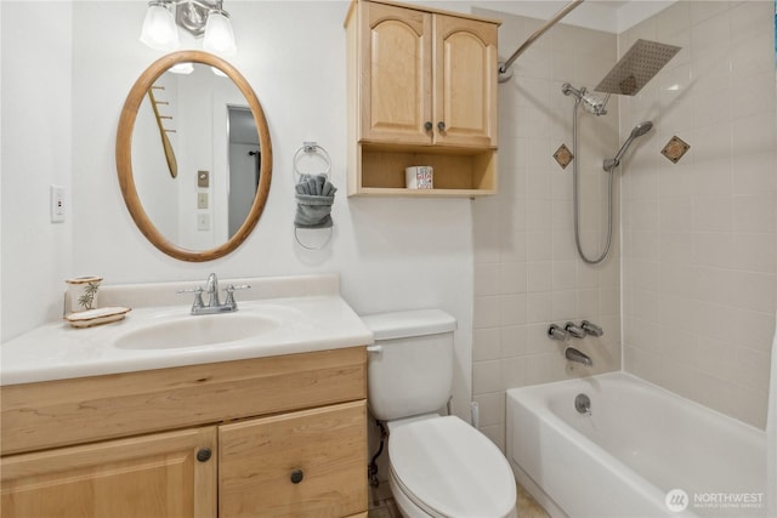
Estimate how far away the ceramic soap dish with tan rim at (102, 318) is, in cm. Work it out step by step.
Edges: (67, 322), (131, 310)
True span ≈ 20.2 cm
Span in pixels = sqrt((131 - 67)^2 + (322 - 310)^2) = 65 px
Focal length ≈ 360 px
Depth = focal length * true span / span in pixels = 360 * 20.2 / 65 = 111.9 cm
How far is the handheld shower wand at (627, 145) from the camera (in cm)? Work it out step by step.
Edges: (650, 120), (604, 170)
True span ≈ 33.2 cm
Span in pixels = sqrt((650 - 604)^2 + (170 - 120)^2) = 68 px
Depth = focal length * true span / span in pixels = 360 * 33.2 / 68 = 175.8 cm
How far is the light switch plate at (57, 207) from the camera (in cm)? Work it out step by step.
Edges: (57, 186), (57, 223)
True span ≈ 12.4 cm
Span in pixels = 223 - 186 = 37 px
Depth = focal length * true span / span in pixels = 360 * 12.4 / 37 = 120.6 cm
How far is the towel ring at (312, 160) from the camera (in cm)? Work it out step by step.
Edges: (302, 142), (329, 180)
True span ≈ 19.0 cm
Span in pixels = sqrt((329 - 302)^2 + (180 - 142)^2) = 47 px
Depth = focal length * true span / span in pixels = 360 * 19.0 / 47 = 145.5 cm
